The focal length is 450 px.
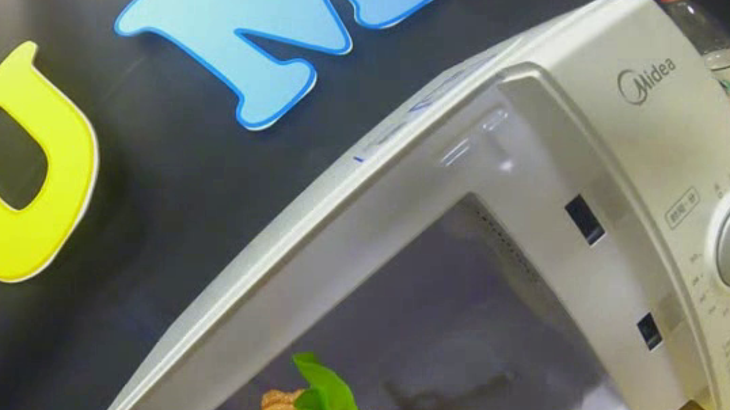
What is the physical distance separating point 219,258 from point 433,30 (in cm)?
39.1

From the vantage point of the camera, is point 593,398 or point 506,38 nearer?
point 593,398

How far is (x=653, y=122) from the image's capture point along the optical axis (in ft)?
0.42

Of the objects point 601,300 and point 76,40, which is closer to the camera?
point 601,300

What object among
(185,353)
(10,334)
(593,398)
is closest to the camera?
(185,353)

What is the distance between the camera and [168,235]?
455 millimetres

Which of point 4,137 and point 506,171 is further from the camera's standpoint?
point 4,137

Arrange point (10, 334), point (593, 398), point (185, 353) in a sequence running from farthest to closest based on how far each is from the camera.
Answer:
1. point (10, 334)
2. point (593, 398)
3. point (185, 353)

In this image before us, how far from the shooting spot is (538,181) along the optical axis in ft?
0.50

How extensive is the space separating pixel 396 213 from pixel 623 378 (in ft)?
0.49

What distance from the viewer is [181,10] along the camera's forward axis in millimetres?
458

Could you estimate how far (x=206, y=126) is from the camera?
460mm

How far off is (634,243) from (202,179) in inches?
16.58

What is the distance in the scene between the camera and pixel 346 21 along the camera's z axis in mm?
476

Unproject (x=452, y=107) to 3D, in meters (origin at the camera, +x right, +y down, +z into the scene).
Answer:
(0.030, -0.039, 0.146)

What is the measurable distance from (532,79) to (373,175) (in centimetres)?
6.7

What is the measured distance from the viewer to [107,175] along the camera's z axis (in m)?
0.45

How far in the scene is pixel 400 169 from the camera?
0.484 feet

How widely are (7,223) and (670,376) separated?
676mm

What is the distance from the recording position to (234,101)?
1.520 ft

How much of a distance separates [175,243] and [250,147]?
0.15 m

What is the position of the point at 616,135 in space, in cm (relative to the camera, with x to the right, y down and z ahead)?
(8.3, -3.2, 12.9)

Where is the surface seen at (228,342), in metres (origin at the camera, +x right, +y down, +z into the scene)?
(-0.051, 0.057, 0.149)
